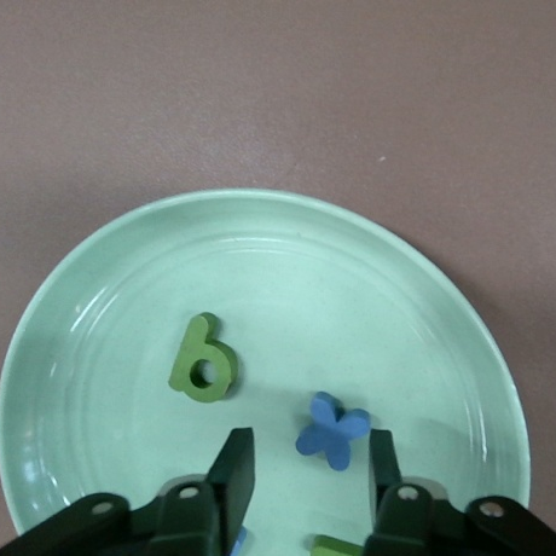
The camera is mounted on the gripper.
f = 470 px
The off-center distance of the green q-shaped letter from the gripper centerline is 1.8 in left.
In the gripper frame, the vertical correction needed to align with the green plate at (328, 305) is 2.2 in up.
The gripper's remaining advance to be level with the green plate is 0.8 in.
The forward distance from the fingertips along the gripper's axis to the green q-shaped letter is 0.9 in.
